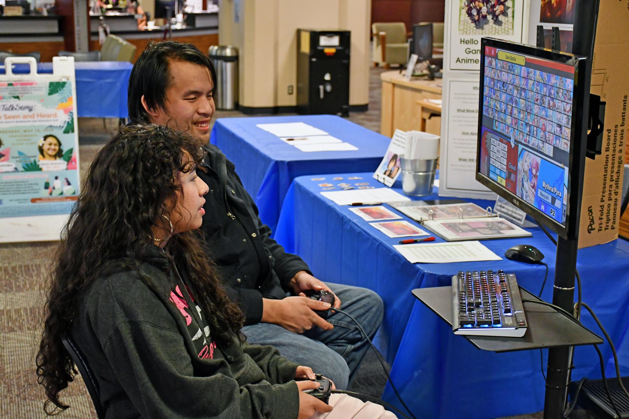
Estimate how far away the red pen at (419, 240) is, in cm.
206.2
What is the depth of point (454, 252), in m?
1.962
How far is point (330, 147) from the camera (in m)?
3.416
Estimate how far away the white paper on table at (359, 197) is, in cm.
257.4
